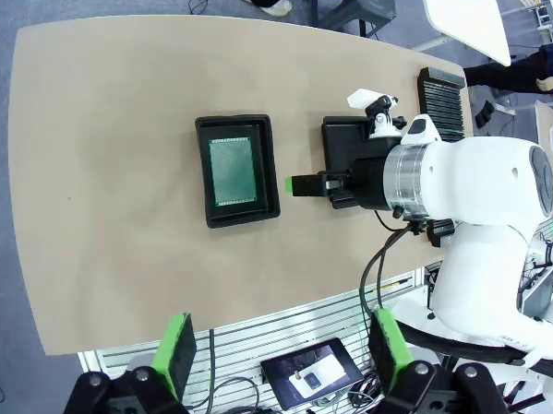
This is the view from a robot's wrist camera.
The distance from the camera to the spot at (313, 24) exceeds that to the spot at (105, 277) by 1101 mm.
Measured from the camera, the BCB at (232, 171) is 602 mm away.
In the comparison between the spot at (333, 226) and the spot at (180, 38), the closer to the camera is the spot at (180, 38).
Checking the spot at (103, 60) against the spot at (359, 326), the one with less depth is the spot at (103, 60).
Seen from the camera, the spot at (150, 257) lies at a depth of 547 mm.
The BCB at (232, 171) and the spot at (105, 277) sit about 296 mm from each other.
